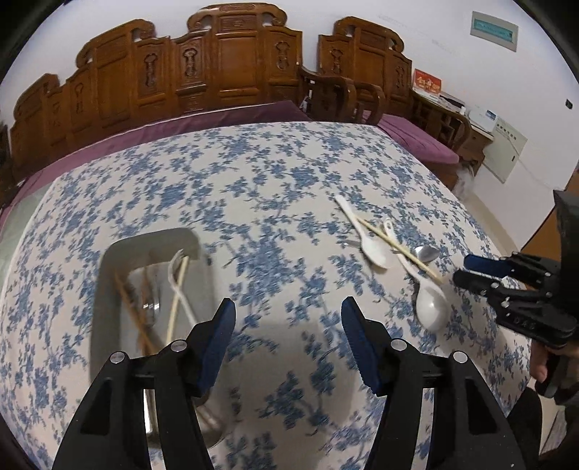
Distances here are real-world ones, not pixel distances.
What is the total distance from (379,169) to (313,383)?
0.424 metres

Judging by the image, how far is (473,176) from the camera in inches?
48.19

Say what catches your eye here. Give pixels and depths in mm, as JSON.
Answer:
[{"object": "metal spoon", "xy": [427, 253], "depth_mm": 270}, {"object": "floral-clothed worktop", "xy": [260, 202], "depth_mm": 327}, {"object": "chopstick", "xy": [398, 248], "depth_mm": 286}, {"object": "grey tray", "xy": [108, 267], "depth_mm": 187}]

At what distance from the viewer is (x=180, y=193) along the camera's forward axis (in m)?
0.330

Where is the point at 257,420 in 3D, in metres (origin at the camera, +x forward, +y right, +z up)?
(0.151, -0.028, -0.155)

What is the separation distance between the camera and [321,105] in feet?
2.623

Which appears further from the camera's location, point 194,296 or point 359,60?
point 359,60

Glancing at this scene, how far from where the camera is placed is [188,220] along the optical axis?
293 mm

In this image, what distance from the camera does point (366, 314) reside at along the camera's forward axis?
0.226 m

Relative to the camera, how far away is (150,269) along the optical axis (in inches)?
9.18

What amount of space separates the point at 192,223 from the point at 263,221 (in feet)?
0.332

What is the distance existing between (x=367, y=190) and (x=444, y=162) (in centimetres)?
85.0

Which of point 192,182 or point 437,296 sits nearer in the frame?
point 437,296

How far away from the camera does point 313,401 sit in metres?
0.167

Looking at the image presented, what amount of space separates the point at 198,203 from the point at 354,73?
1293 millimetres

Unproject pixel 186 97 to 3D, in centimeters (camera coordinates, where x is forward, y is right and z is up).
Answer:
(86.0, -52.4, 76.1)

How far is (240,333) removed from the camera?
20.5 cm
